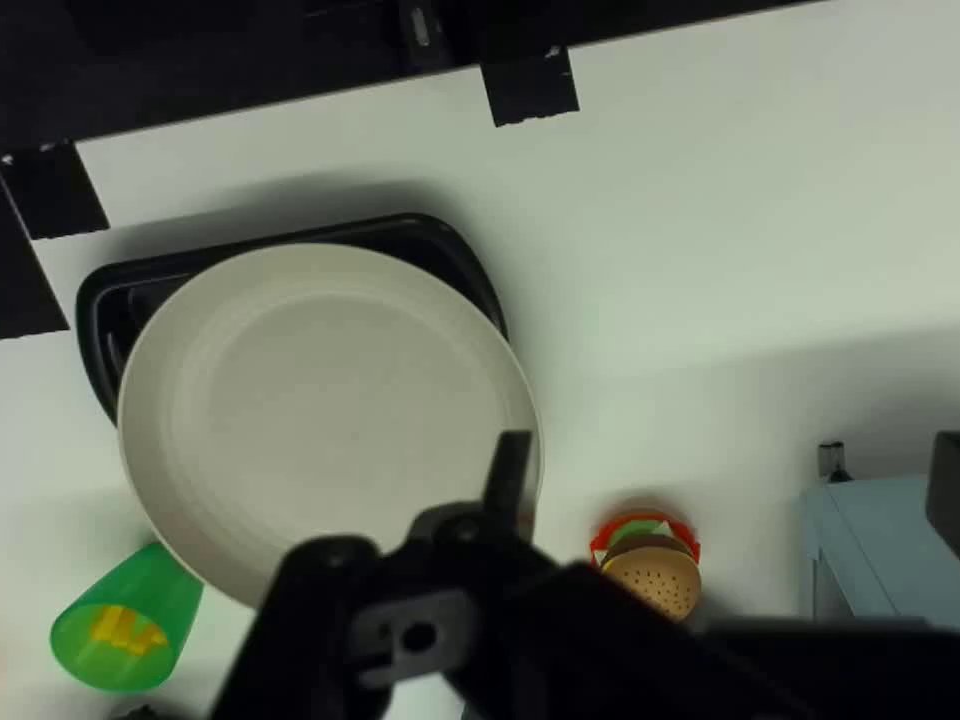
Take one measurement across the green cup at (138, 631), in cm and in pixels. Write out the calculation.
Actual size ≈ 7.5 cm
Edges: (93, 586), (173, 666)
Size in pixels = √((173 - 93)² + (666 - 586)²) = 113 px
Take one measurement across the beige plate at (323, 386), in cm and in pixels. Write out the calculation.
Actual size ≈ 24.2 cm
Edges: (139, 497), (478, 311)
Size in pixels = √((478 - 139)² + (497 - 311)²) = 387 px
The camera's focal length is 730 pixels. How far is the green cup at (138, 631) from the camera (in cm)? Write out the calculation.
Distance from the camera = focal length × actual size / size in pixels = 730 × 7.5 / 113 = 48.5 cm
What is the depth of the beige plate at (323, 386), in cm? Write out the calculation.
Distance from the camera = focal length × actual size / size in pixels = 730 × 24.2 / 387 = 45.6 cm
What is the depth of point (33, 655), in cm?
57.6
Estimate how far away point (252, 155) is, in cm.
42.2
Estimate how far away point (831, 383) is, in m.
0.49
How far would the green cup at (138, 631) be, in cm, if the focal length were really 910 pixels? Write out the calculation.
Distance from the camera = focal length × actual size / size in pixels = 910 × 7.5 / 113 = 60.4 cm
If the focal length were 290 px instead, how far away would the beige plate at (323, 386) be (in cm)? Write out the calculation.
Distance from the camera = focal length × actual size / size in pixels = 290 × 24.2 / 387 = 18.1 cm
